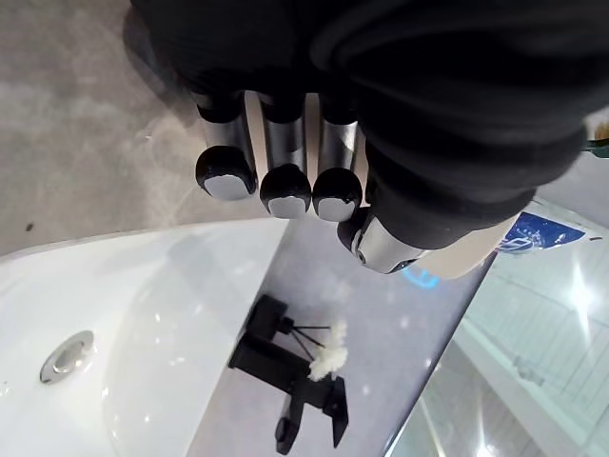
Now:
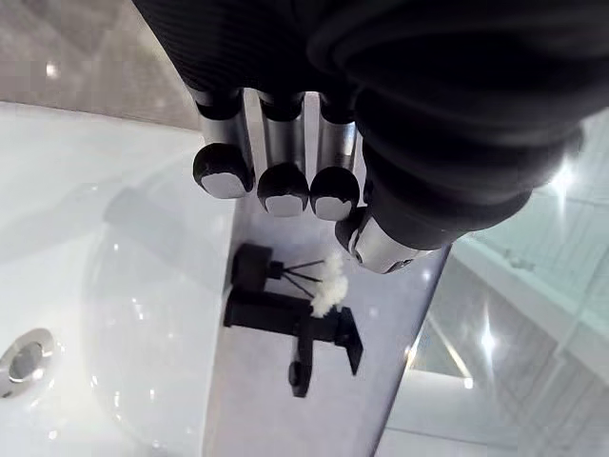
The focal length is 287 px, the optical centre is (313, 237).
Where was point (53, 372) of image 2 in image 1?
[83, 369]
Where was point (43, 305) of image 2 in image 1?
[98, 312]
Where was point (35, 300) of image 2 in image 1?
[95, 307]
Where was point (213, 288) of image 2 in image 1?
[228, 328]
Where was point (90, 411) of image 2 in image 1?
[95, 415]
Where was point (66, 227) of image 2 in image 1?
[139, 256]
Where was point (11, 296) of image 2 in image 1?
[83, 301]
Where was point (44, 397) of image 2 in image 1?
[67, 391]
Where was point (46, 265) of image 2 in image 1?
[114, 281]
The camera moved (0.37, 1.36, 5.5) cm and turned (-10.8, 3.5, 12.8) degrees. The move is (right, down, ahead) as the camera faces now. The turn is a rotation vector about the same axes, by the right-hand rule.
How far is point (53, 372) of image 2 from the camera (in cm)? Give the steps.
Same point in image 1: (83, 369)
Lens distortion: small
Without the rotation = (83, 369) rotated by (10.8, -3.5, -12.8) degrees = (102, 359)
Parallax in x = 102 − 53 = 49 px
Pixels from centre = 102 − 313 = -211 px
Depth = (focal length × move right − pixels from centre × move ahead) ÷ parallax = (287 × 0.37 − (-211) × 5.5) ÷ 49 = (106.19 − (-1160.5)) ÷ 49 = 1266.69 ÷ 49 = 25.9 cm
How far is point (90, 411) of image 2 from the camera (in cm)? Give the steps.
Same point in image 1: (95, 415)
Lens distortion: small
Without the rotation = (95, 415) rotated by (10.8, -3.5, -12.8) degrees = (129, 394)
Parallax in x = 129 − 90 = 39 px
Pixels from centre = 129 − 313 = -184 px
Depth = (focal length × move right − pixels from centre × move ahead) ÷ parallax = (287 × 0.37 − (-184) × 5.5) ÷ 39 = (106.19 − (-1012)) ÷ 39 = 1118.19 ÷ 39 = 28.7 cm
